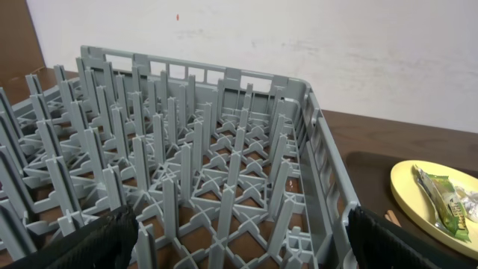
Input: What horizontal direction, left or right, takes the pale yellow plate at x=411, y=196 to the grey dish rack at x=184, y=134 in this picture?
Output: left
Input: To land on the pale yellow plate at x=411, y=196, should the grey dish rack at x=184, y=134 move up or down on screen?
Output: down
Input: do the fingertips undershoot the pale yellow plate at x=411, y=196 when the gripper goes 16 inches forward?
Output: No
